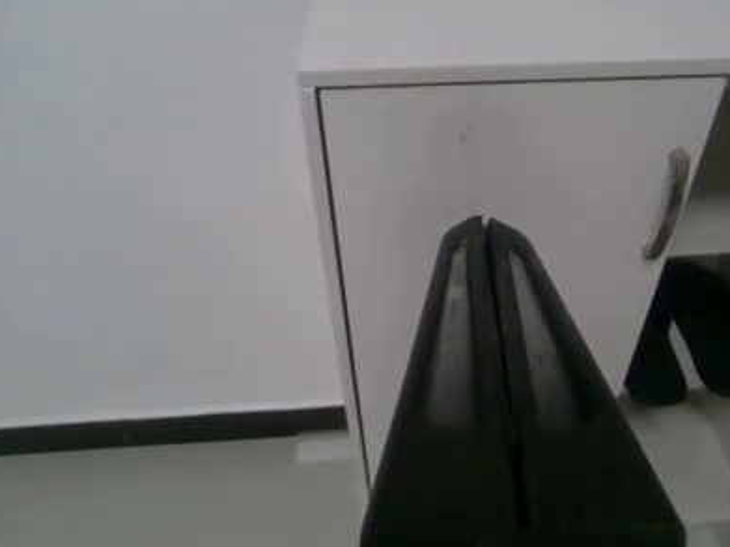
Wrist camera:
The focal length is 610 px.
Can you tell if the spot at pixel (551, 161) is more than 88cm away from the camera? No.
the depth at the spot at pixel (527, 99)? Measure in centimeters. Around 34.2cm.
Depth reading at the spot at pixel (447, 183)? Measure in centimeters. I'd say 38.0cm.
